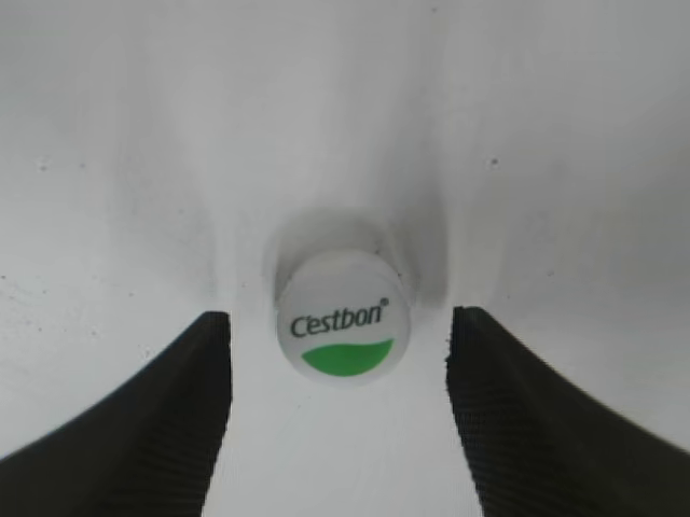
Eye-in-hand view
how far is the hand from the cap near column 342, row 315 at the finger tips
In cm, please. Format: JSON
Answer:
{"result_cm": 1.0}
